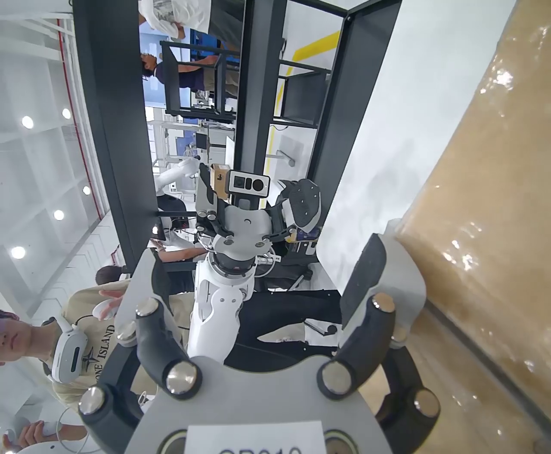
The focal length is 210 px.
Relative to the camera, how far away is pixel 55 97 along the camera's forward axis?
11.691 ft

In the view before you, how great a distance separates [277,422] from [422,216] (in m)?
0.093

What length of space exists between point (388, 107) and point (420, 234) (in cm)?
31.4

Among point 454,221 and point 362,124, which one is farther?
point 362,124

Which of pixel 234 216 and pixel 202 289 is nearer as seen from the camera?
pixel 234 216

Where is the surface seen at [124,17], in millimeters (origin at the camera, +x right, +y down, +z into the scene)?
(-332, -472, 431)

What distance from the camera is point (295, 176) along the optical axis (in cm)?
158.4

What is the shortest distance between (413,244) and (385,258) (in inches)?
0.80

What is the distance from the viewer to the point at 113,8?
1.244ft

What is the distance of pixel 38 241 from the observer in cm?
354.7

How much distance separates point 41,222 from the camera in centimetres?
359.7

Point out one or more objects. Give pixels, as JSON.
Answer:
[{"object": "taped box", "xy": [496, 206]}]

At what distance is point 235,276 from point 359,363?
0.834 ft

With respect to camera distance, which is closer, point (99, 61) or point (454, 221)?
point (454, 221)

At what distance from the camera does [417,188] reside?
0.888ft

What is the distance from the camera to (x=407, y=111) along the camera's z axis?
281 millimetres

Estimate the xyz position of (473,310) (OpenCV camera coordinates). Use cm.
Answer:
(7.4, 3.2, 7.0)

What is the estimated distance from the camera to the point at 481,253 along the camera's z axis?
0.071 m
